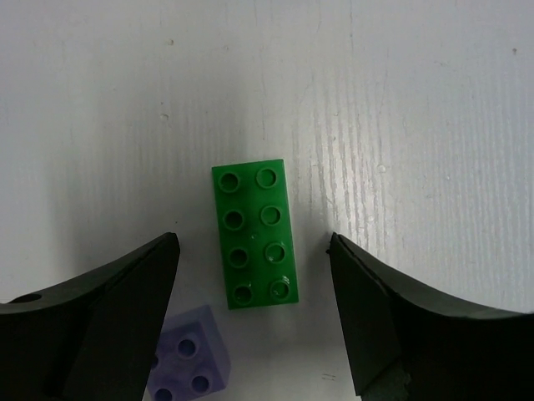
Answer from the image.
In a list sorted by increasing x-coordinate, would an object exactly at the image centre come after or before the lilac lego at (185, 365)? after
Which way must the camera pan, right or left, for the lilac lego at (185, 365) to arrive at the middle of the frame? left
